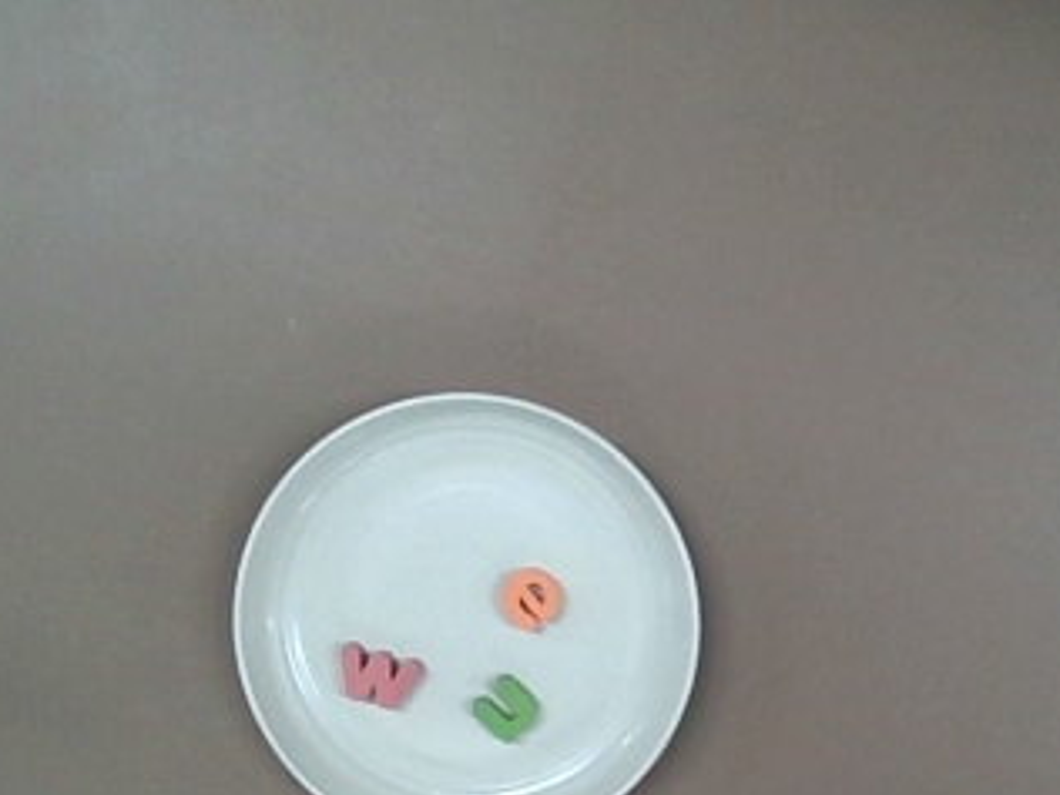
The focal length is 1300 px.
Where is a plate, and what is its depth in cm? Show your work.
Pixel: (384, 548)
Endpoints: (236, 622), (699, 622)
Size in the image = 699 - 236 = 463 px
Real size ~ 19.9 cm
Depth = focal length * real size / size in the image = 1300 * 19.9 / 463 = 55.9 cm
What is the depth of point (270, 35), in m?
0.555
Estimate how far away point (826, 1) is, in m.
0.550
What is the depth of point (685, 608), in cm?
55.5
